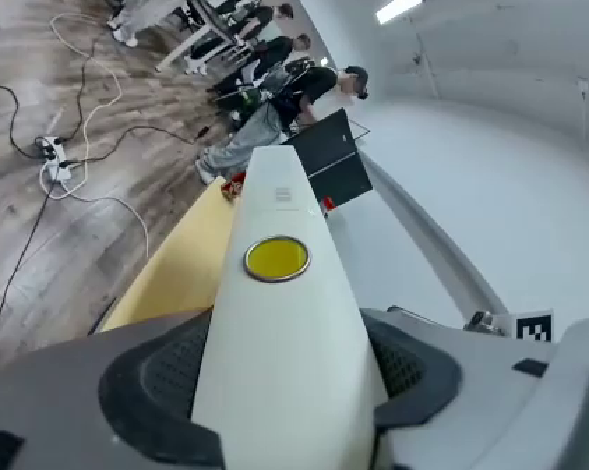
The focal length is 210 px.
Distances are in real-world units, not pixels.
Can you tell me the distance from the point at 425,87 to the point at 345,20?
213.8 cm

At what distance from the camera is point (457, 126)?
1836 mm

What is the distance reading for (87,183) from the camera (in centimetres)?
71.3

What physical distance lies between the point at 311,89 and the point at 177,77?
1.713m

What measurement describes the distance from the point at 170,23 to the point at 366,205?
157.89 inches

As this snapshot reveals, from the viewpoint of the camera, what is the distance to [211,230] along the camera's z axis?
392 mm

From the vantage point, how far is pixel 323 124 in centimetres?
117.0

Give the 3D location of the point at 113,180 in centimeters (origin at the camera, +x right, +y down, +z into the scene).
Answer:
(-94.4, -25.8, 86.0)

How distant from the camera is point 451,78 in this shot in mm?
2011

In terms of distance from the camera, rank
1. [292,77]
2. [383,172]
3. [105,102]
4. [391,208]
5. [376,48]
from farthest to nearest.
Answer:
[376,48] → [383,172] → [391,208] → [292,77] → [105,102]

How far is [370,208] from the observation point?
1.942 metres

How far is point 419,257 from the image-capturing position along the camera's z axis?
4.402 ft

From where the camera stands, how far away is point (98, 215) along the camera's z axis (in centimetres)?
74.2

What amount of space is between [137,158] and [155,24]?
2435mm

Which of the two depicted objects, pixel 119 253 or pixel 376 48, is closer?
pixel 119 253

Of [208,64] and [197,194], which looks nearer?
[197,194]

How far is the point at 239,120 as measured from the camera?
302.6 cm

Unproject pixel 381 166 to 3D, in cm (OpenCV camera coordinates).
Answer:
(93.1, -70.4, 206.7)

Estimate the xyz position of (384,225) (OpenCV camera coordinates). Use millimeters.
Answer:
(758, -71, 1712)

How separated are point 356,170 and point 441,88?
2.468 meters

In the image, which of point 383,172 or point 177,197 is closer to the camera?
point 177,197

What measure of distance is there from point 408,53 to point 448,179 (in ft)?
10.145

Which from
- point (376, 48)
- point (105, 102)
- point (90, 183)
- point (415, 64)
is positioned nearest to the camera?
point (90, 183)
